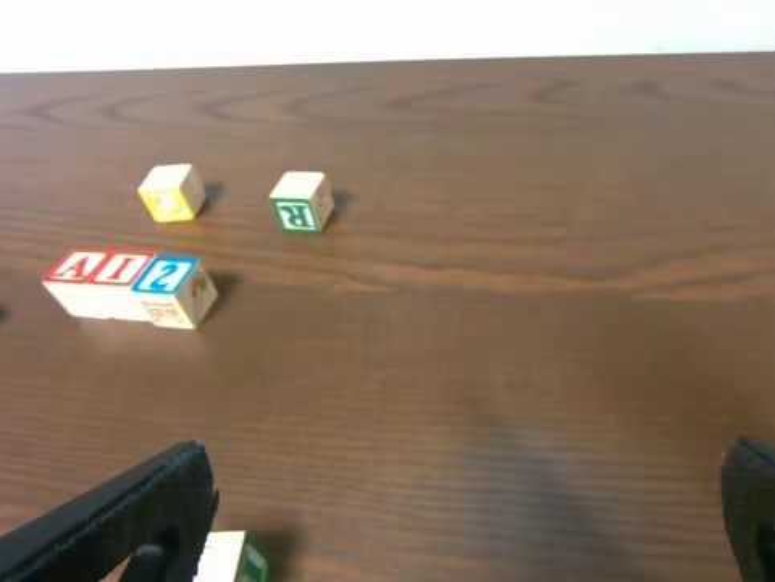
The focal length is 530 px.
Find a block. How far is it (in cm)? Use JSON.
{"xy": [299, 196], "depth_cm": 34.4}
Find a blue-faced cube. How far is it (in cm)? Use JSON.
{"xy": [175, 290], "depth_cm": 29.1}
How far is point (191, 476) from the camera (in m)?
0.091
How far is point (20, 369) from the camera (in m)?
0.297
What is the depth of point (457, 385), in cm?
26.7
